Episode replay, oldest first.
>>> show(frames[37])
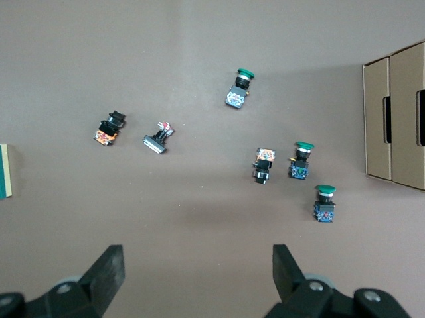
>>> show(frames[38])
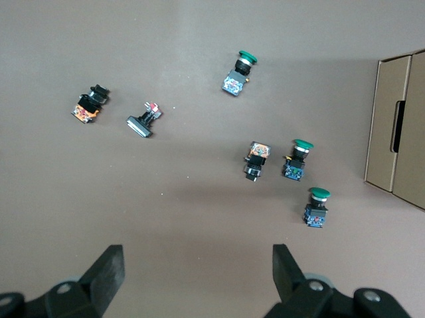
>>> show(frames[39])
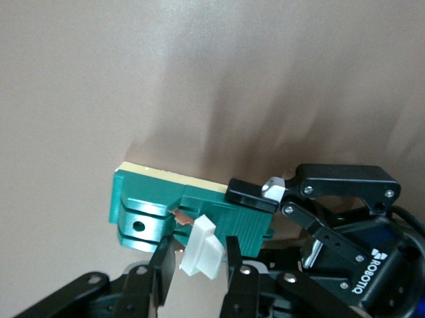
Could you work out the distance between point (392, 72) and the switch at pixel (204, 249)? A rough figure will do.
Best guess: 17 centimetres.
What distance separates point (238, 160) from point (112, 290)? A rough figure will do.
My estimate is 12 centimetres.
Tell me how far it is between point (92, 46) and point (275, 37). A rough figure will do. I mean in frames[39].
It's about 12 centimetres.
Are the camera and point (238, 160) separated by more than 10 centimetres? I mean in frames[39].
yes
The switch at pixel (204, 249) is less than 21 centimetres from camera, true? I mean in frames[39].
yes
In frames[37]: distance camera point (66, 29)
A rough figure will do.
Estimated at 55 centimetres.
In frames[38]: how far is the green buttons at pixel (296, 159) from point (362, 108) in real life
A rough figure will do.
About 17 centimetres apart.
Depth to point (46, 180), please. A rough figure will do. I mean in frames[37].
That's 58 centimetres.
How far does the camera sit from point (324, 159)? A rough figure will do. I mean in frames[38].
Close to 53 centimetres.
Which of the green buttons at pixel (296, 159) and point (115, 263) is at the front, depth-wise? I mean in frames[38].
Pretty sure it's point (115, 263).
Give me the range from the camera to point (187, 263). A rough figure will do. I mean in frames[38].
About 58 centimetres.
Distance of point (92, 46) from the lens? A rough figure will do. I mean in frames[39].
Point (92, 46) sits about 17 centimetres away.
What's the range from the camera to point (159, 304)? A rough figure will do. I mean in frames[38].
Depth: 60 centimetres.
